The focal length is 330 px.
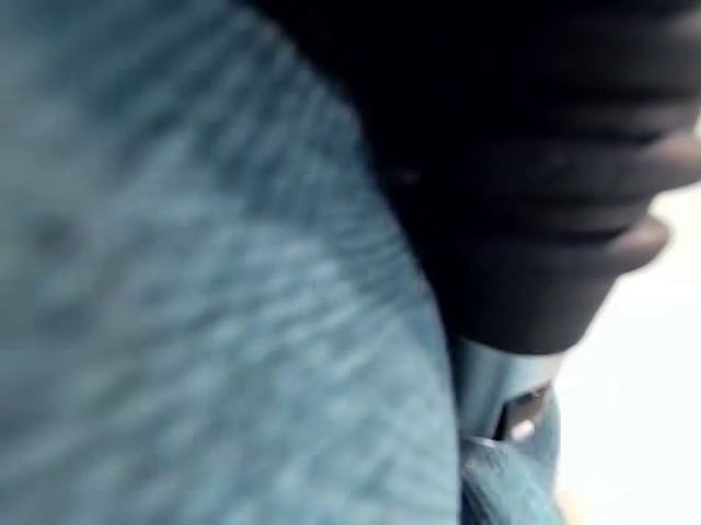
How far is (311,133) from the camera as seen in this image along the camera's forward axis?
8.1 cm

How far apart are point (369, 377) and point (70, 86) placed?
3.18 inches

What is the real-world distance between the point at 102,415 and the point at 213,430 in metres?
0.015

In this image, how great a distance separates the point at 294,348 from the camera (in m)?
0.067

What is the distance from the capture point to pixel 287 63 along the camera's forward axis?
75mm

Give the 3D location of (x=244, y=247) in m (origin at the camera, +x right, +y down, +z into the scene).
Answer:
(-0.022, -0.005, 0.064)

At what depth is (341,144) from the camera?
3.65 inches

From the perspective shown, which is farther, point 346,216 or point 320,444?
point 346,216

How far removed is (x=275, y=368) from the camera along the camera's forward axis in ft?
0.204

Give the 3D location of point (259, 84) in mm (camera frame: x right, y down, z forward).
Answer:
(-21, -39, 68)

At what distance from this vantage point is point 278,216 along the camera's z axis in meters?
0.069

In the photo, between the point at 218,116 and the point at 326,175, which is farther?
the point at 326,175

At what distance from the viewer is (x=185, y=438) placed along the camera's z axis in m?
0.049

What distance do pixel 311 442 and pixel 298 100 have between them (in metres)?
0.074

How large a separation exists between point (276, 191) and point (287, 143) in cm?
1.2

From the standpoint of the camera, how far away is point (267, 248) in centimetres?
6.8

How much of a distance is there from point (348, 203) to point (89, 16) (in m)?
0.065

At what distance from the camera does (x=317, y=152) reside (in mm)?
85

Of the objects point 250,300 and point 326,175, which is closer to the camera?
point 250,300

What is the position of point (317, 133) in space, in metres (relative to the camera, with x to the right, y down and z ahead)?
(-0.011, -0.036, 0.085)
